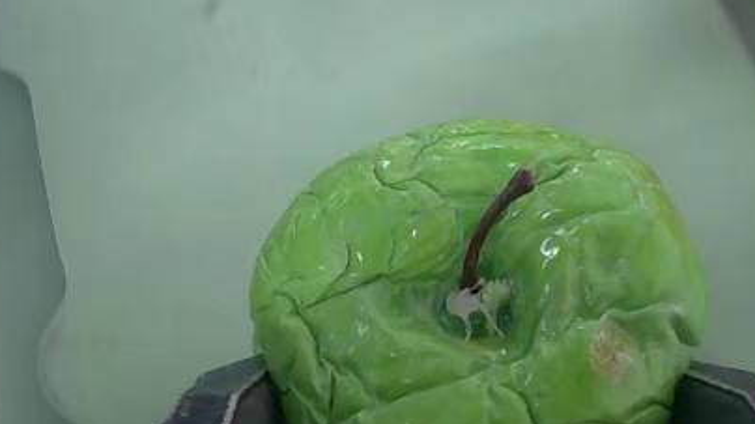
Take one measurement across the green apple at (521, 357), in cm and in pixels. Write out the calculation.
Actual size ≈ 5.2 cm
Opposite edges: (281, 402), (706, 323)
Size in the image = sqrt((706 - 281)^2 + (402 - 323)^2) = 432 px
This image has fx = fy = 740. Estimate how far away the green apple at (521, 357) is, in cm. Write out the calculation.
Depth = focal length * actual size / size in the image = 740 * 5.2 / 432 = 8.9 cm
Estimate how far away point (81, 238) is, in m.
0.173
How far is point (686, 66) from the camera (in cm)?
17.8
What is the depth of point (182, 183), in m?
0.176
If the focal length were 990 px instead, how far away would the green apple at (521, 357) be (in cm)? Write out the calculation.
Depth = focal length * actual size / size in the image = 990 * 5.2 / 432 = 11.9 cm
